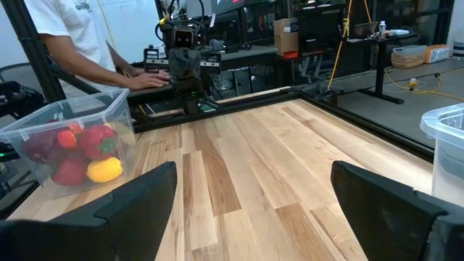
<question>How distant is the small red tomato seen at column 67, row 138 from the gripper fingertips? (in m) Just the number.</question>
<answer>0.428</answer>
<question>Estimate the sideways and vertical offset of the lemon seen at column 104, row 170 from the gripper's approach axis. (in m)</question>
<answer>left: 0.272, down: 0.178</answer>
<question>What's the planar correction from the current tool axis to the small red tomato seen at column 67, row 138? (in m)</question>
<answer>left: 0.307, down: 0.099</answer>
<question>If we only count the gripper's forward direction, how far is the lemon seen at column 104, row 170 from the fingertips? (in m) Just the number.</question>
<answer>0.308</answer>
